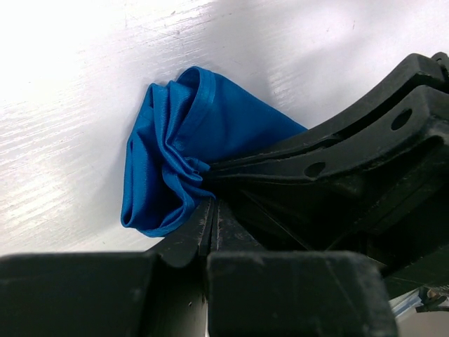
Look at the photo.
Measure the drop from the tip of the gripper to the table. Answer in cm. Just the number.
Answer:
2.7
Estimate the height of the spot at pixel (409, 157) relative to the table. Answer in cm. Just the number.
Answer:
10.0
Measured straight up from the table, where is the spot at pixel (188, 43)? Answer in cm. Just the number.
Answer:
0.0
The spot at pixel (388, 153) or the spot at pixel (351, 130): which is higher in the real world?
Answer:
spot at pixel (388, 153)
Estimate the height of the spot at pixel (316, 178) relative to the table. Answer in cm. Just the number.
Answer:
7.8
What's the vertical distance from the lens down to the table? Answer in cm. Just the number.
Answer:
14.8
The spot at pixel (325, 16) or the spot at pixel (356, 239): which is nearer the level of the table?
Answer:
spot at pixel (325, 16)
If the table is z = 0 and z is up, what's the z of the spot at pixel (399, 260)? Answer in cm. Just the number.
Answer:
10.3
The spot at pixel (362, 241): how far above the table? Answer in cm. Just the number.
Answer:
9.2
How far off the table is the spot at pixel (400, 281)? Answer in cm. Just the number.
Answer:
10.5
